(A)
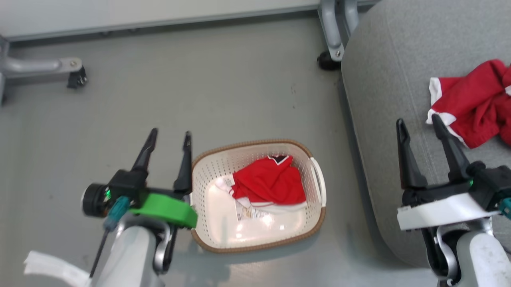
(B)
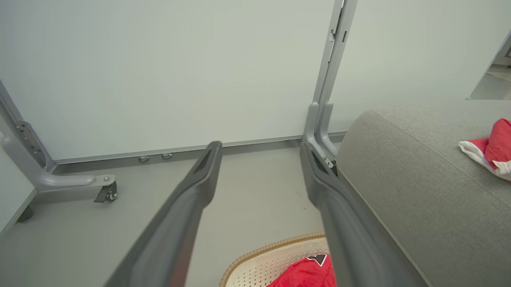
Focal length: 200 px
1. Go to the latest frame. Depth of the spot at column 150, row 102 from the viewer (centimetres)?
That's 61.5cm.
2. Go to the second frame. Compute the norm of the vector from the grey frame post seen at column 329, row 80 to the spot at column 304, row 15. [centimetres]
About 25.9cm apart.
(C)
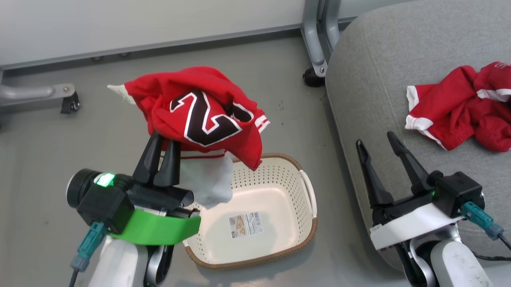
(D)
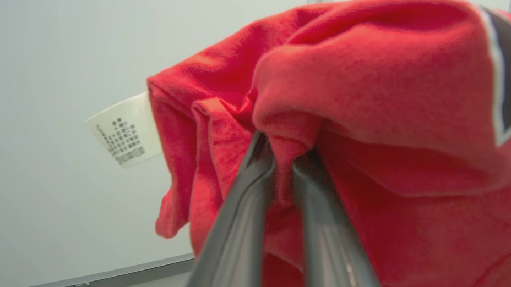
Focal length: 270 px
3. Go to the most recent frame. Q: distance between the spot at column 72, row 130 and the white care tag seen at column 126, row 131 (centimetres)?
Somewhere around 59.9cm.
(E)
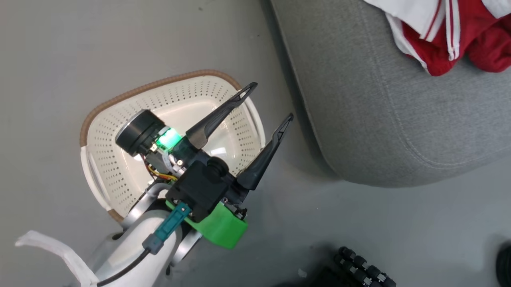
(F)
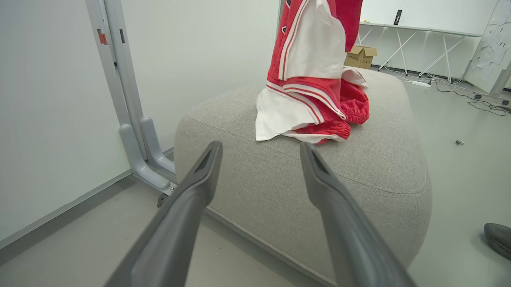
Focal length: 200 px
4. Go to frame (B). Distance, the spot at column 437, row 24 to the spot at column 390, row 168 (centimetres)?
It comes to 71.1cm.
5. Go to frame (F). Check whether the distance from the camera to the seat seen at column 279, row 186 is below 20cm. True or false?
False.
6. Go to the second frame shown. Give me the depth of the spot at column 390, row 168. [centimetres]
Approximately 45.5cm.
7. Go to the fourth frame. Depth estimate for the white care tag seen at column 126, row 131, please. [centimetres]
Its depth is about 10.4cm.
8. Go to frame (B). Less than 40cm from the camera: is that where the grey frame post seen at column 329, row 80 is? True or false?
False.
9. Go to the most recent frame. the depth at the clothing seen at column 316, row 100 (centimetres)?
That's 34.1cm.
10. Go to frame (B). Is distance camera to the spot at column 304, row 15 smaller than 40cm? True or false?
False.
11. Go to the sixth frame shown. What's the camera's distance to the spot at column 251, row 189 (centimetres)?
37.8cm or so.
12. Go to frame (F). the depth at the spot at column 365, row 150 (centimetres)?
33.6cm.
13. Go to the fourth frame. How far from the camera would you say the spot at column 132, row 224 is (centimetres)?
That's 71.6cm.
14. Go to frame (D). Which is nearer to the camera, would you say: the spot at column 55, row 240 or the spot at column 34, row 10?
The spot at column 34, row 10, I think.
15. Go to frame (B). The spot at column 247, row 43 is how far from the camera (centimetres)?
Close to 59.6cm.
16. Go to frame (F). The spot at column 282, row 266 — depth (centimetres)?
The camera is 48.6cm from the spot at column 282, row 266.
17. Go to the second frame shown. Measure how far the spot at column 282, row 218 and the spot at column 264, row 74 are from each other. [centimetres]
I get 47.4cm.
